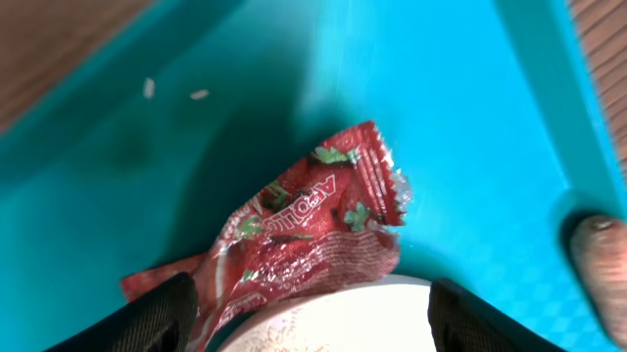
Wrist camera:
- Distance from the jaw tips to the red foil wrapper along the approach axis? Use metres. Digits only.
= 0.022
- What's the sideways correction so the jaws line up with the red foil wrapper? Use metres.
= 0.002 left
